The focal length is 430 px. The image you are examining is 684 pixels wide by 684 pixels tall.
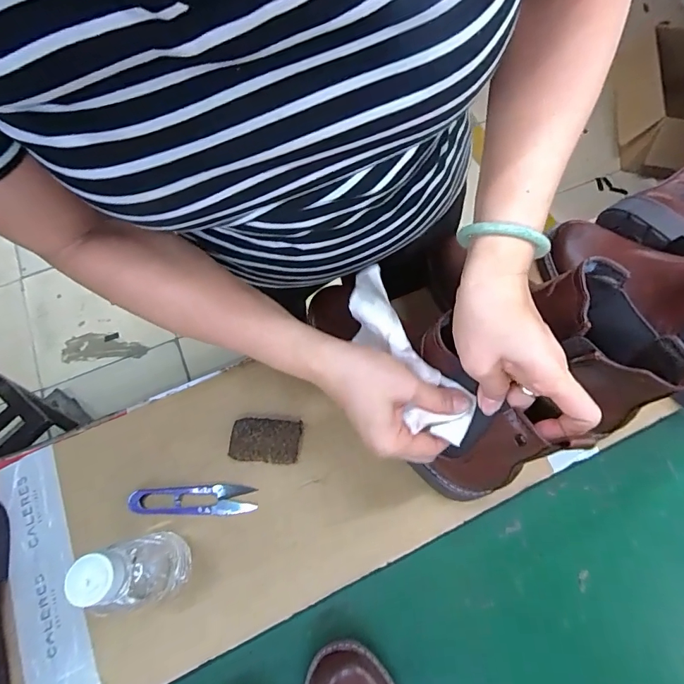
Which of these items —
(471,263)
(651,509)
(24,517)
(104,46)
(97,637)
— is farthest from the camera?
(651,509)

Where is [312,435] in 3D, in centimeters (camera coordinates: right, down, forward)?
(-3.1, 9.8, 45.4)

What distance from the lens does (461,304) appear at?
0.951 ft

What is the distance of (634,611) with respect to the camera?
16.41 inches

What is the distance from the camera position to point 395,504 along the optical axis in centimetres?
43.4

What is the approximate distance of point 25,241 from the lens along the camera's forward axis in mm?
299

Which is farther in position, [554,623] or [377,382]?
[554,623]

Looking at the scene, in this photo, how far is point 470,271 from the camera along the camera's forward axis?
285 mm

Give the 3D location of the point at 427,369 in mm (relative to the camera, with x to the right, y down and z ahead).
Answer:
(65, 21, 329)

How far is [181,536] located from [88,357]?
101.6 cm

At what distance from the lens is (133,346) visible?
4.134ft

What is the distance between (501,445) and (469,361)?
125 mm

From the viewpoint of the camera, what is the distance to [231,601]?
39.8 cm

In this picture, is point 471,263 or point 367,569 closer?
point 471,263

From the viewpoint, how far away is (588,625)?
1.348 feet

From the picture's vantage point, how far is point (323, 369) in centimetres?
30.7

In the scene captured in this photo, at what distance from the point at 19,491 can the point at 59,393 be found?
33.96 inches

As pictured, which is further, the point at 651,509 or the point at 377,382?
the point at 651,509

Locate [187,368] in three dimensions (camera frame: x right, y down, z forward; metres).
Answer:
(-0.449, 0.077, 1.261)

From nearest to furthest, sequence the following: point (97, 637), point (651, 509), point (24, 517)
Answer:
point (97, 637)
point (24, 517)
point (651, 509)

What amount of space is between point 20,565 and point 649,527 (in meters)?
0.624

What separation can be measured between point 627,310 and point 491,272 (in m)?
0.156

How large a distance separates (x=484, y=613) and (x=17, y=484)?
18.71 inches
